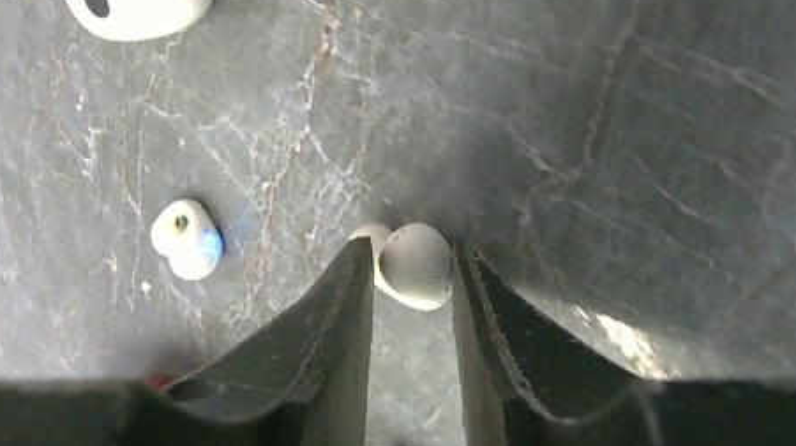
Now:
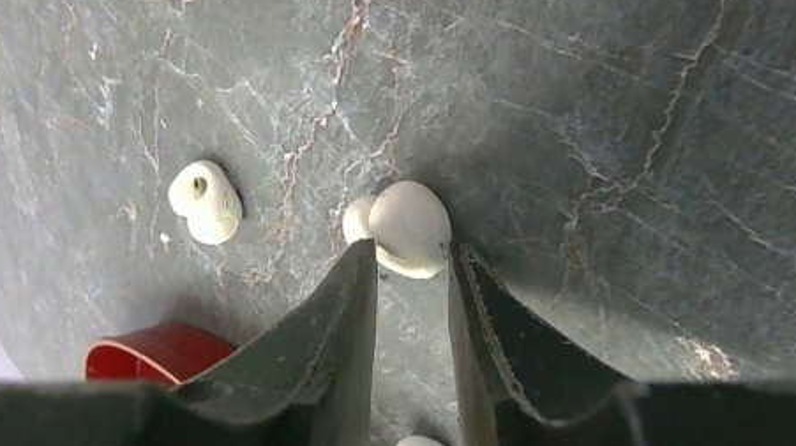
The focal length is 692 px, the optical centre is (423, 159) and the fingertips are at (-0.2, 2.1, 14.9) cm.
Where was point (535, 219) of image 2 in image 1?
[493, 218]
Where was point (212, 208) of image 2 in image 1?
[193, 243]
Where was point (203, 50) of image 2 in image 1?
[186, 90]
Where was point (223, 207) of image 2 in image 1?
[203, 242]
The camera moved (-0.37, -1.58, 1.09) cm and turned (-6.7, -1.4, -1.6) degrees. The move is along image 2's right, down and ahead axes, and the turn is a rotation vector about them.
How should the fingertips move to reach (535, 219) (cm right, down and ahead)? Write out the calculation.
Same point in image 1: (493, 218)
Lens distortion: small
Corrected for the turn = (493, 218) rotated by (6.7, 1.4, 1.6) degrees = (509, 139)
Parallax in y = 139 - 219 = -80 px
Pixels from centre = 139 - 159 = -20 px
Depth = (focal length · move down - pixels from centre · move ahead) / parallax = (692 · (-1.58) - (-20) · 1.09) / (-80) = (-1093.36 - (-21.8)) / (-80) = -1071.56 / (-80) = 13.4 cm
Right of the camera = (x - centre x) · depth / focal length = (535 - 423) · 13.4 / 692 = 2.2 cm
Down from the camera = (y - centre y) · depth / focal length = (219 - 159) · 13.4 / 692 = 1.2 cm
From the fingertips = (right, down, depth) - fingertips = (2.2, 1.2, 13.4) - (-0.2, 2.1, 14.9) = (2.4, -0.9, -1.5) cm
Between the fingers? maybe
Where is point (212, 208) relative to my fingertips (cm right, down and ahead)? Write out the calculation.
Same point in image 1: (193, 243)
Lens distortion: small
Corrected for the turn = (193, 243) rotated by (6.7, 1.4, 1.6) degrees = (212, 155)
Parallax in y = 155 - 208 = -53 px
Pixels from centre = 155 - 159 = -4 px
Depth = (focal length · move down - pixels from centre · move ahead) / parallax = (692 · (-1.58) - (-4) · 1.09) / (-53) = (-1093.36 - (-4.36)) / (-53) = -1089 / (-53) = 20.5 cm
Right of the camera = (x - centre x) · depth / focal length = (212 - 423) · 20.5 / 692 = -6.3 cm
Down from the camera = (y - centre y) · depth / focal length = (208 - 159) · 20.5 / 692 = 1.5 cm
From the fingertips = (right, down, depth) - fingertips = (-6.3, 1.5, 20.5) - (-0.2, 2.1, 14.9) = (-6.1, -0.6, 5.6) cm
Between the fingers? no
